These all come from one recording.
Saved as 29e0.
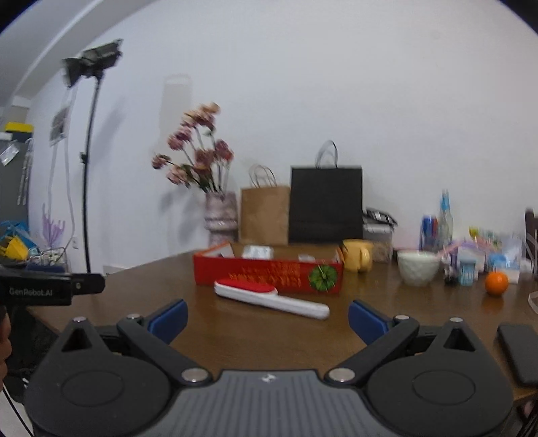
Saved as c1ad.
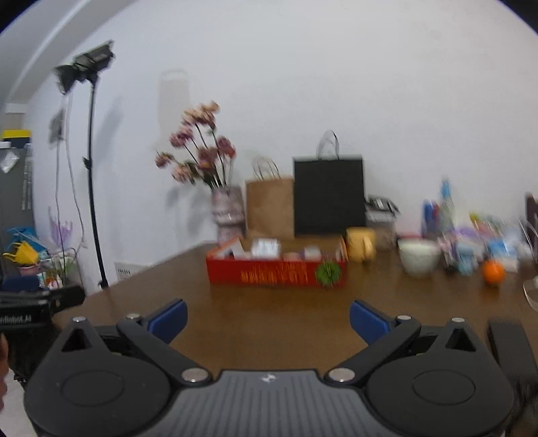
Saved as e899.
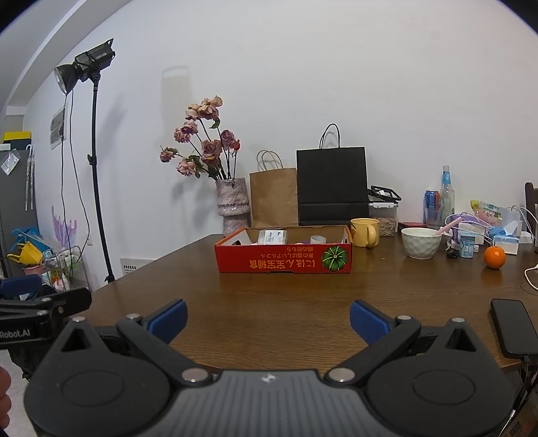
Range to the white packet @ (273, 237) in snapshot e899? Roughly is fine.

The camera is 30 in from the white packet @ (273, 237) in snapshot e899.

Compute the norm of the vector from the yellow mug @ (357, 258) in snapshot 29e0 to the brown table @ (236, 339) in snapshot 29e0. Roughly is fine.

I get 19 in.

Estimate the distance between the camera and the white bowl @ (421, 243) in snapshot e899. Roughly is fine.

About 22 in.

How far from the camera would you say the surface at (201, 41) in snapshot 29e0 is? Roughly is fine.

Looks like 39 in.

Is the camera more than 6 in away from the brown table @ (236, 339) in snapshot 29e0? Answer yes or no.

Yes.

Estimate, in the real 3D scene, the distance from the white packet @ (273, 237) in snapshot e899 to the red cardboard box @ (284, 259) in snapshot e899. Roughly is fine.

Looks like 8 in.

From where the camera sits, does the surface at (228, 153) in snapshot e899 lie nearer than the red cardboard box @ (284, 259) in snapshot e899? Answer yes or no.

No.

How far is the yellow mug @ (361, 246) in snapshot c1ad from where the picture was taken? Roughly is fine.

Roughly 28 in from the viewpoint.

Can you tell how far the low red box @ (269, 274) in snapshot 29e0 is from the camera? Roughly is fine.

The low red box @ (269, 274) in snapshot 29e0 sits about 20 in away.

